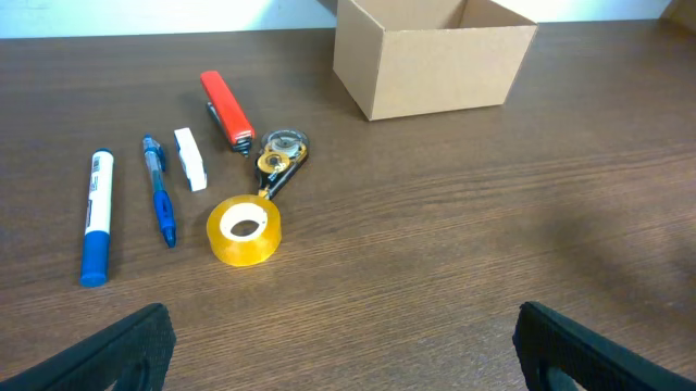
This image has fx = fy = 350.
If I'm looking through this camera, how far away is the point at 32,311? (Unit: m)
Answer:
About 0.222 m
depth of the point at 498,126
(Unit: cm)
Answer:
About 42.6 cm
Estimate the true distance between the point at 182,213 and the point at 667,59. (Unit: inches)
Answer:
About 33.2 in
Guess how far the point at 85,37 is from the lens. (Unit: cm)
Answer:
About 48.8 cm
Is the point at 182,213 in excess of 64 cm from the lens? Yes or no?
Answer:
No
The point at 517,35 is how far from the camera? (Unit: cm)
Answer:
About 38.5 cm
